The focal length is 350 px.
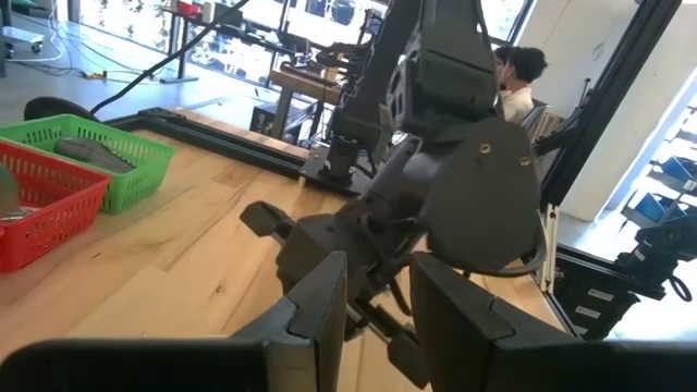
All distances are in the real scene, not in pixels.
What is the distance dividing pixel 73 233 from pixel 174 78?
4069mm

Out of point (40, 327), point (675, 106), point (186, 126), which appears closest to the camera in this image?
point (40, 327)

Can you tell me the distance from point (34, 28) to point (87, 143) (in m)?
5.02

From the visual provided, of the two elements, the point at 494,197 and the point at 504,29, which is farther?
the point at 504,29

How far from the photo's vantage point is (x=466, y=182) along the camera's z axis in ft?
0.58

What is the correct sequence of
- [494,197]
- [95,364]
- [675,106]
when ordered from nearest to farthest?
[95,364] < [494,197] < [675,106]

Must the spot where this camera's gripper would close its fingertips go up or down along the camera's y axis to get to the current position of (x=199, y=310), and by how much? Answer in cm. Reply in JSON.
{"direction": "down", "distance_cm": 8.0}

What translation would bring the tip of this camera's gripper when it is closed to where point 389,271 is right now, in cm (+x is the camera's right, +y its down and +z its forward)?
(1.5, 2.9, 12.5)

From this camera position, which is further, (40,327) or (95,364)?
(40,327)

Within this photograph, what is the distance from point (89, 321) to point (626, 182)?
449.7 cm

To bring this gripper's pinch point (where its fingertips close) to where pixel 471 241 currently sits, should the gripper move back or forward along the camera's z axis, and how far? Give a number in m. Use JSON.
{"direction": "forward", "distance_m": 0.066}

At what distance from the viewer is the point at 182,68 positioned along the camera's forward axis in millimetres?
3966

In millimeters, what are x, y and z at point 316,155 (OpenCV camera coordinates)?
(-68, -87, 697)

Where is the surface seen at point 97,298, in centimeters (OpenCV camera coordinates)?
(-21.0, 8.3, 29.0)

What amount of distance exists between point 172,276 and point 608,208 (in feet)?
14.88

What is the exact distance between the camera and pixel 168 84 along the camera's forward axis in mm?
3685

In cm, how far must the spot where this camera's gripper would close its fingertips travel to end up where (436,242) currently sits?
7.2

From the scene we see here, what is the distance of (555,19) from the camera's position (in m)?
3.41

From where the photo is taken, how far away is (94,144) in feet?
1.42

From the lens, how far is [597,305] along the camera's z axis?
0.65 meters

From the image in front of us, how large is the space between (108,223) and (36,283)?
0.10 metres

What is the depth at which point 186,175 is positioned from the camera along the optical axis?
0.53 m

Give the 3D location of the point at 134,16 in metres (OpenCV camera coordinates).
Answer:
(-2.560, -2.160, 4.127)

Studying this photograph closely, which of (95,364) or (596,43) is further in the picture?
(596,43)

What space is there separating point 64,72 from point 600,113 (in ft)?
14.11

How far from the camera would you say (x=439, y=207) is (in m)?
0.17

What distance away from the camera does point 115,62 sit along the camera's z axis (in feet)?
12.52
